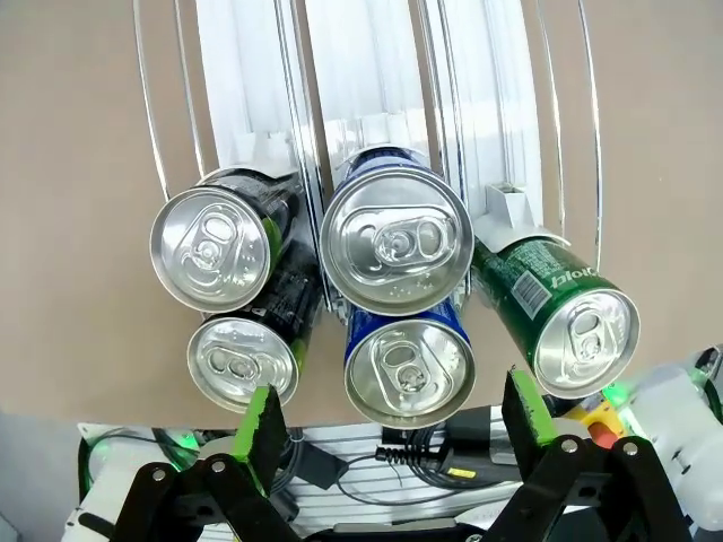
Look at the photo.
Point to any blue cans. [409, 370]
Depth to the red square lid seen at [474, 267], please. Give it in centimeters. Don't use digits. Not in frame
